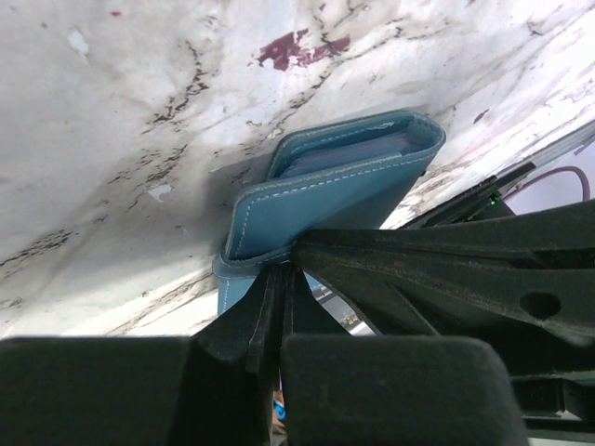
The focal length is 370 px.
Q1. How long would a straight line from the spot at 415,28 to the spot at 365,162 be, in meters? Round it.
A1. roughly 0.04 metres

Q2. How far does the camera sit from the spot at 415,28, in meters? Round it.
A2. roughly 0.10 metres

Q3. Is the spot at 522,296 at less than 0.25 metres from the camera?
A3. yes

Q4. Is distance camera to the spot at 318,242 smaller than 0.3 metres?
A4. yes

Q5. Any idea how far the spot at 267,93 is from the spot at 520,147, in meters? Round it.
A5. roughly 0.33 metres

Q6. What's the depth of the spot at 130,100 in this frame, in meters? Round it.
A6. roughly 0.07 metres

